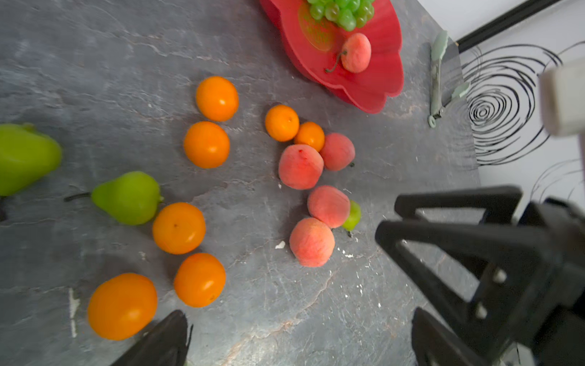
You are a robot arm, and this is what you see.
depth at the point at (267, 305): 21 cm
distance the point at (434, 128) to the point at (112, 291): 56 cm
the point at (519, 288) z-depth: 10 cm
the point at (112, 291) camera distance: 13 cm
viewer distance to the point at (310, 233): 21 cm
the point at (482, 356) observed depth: 12 cm
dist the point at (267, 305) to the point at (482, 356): 15 cm
